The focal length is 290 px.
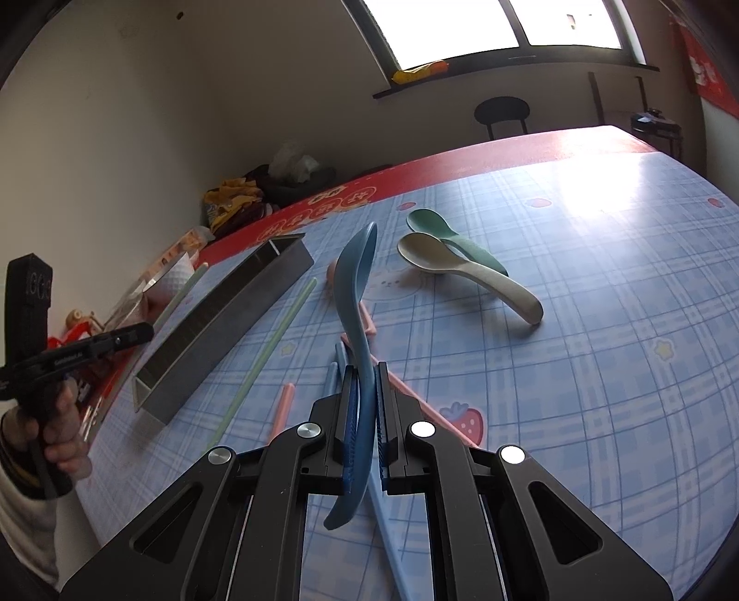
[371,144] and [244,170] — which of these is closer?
[371,144]

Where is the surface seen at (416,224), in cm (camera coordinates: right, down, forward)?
(5.4, -8.6, 28.3)

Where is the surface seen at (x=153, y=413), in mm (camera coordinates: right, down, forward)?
(-220, 110, 222)

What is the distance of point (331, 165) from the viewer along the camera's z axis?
1272 millimetres

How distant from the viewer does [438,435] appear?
0.234 feet

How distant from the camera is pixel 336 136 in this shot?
3.844ft

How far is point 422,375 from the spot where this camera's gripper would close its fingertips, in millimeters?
53

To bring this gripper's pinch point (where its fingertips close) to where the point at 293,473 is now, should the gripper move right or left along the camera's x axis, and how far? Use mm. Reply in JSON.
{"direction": "left", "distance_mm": 18}

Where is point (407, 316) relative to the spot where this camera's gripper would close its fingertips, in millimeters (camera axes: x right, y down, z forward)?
(31, -30, 84)

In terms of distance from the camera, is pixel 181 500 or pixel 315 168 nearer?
pixel 181 500

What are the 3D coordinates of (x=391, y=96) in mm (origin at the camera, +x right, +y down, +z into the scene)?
(120, -922, 996)

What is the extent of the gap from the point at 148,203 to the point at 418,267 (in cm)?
109.6

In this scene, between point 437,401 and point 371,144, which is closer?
point 437,401

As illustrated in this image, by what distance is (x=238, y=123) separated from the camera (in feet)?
3.855

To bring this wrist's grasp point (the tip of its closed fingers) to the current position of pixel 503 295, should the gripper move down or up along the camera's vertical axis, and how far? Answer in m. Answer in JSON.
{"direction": "up", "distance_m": 0.044}

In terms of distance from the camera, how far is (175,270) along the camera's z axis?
51.7cm

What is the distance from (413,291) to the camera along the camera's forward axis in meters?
0.233

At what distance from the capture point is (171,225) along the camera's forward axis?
0.903m

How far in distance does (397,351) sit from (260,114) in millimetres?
1482

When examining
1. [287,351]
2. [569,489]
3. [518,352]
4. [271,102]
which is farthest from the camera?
[271,102]

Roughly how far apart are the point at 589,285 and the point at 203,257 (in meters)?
0.881

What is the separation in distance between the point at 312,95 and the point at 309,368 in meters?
1.339

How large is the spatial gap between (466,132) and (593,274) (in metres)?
1.183

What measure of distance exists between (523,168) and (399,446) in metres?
0.414

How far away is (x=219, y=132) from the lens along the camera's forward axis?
1132mm

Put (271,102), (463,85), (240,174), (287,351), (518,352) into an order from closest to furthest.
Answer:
(518,352) → (287,351) → (463,85) → (271,102) → (240,174)

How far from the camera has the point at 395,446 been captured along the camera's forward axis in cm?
7.1
